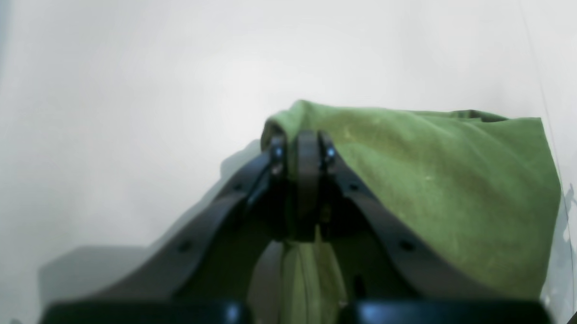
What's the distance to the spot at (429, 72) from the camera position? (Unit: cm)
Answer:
21.1
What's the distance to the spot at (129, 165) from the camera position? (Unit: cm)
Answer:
14.4
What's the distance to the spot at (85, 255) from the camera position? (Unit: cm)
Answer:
13.6
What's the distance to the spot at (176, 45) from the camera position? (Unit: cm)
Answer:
15.1
